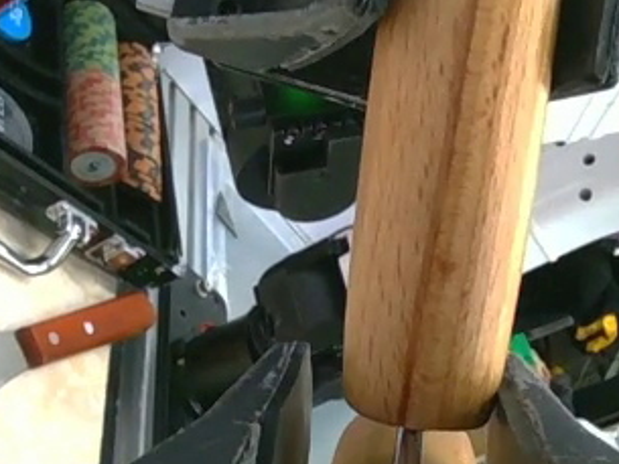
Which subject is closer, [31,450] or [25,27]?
[31,450]

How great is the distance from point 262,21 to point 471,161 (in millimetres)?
55

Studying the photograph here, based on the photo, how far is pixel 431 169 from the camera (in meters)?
0.113

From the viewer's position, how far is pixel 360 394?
121mm

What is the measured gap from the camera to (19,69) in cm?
56.6

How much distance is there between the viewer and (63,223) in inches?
20.01

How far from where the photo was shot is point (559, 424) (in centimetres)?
10.2

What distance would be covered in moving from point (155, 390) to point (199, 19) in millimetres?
424

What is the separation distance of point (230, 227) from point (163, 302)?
16.9 cm

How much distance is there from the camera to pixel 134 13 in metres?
0.682

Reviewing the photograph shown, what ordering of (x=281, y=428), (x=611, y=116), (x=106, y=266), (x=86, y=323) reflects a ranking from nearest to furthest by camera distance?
(x=281, y=428), (x=611, y=116), (x=86, y=323), (x=106, y=266)

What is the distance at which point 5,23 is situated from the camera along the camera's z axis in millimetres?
578

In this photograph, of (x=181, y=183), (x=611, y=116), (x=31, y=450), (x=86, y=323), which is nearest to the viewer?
(x=611, y=116)

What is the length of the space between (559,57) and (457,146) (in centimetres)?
2.2

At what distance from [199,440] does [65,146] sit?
18.81 inches

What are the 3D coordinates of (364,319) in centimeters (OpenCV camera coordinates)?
(0.8, 1.2, 12.0)

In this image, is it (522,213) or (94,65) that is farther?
(94,65)

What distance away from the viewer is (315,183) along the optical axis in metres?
0.312

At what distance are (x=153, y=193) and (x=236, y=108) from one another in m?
0.287

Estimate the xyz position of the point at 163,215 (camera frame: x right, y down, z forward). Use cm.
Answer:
(-9.8, -1.1, 61.2)

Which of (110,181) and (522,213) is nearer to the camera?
(522,213)

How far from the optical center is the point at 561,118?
37.0 centimetres

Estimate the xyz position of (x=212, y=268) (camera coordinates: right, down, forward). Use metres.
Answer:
(-0.076, 0.029, 0.705)
